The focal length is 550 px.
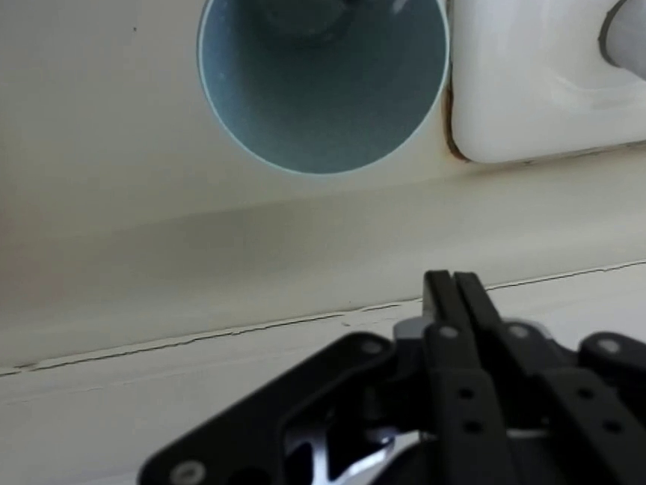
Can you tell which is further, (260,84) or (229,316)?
(229,316)

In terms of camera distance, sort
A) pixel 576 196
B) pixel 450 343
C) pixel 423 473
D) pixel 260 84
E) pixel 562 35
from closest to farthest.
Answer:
pixel 423 473 < pixel 450 343 < pixel 260 84 < pixel 562 35 < pixel 576 196

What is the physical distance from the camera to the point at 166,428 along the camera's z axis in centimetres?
28.8

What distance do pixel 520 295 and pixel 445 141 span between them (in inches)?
4.47

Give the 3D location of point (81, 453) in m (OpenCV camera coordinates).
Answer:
(-0.121, 0.106, 0.283)

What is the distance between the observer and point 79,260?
354mm

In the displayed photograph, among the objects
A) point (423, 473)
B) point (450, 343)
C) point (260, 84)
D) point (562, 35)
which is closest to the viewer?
point (423, 473)

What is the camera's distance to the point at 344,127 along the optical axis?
24.1 cm

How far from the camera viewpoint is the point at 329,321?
32.8 cm

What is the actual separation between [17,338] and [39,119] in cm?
12.6

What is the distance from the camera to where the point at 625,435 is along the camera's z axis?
0.274 feet

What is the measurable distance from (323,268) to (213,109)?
15.6 centimetres

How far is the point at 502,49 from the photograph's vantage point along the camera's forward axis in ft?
1.043

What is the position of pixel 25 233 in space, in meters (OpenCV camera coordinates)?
(-0.188, -0.005, 0.361)

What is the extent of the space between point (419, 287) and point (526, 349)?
0.691ft

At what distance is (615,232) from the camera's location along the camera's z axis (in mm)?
333

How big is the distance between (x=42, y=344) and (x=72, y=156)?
0.111 metres

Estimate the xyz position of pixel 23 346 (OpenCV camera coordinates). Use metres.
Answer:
(-0.172, 0.060, 0.326)

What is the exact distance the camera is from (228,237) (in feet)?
1.175

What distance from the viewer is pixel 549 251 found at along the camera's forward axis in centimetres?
33.0

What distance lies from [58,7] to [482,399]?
0.293 metres

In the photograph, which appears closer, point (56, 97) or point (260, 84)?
point (260, 84)
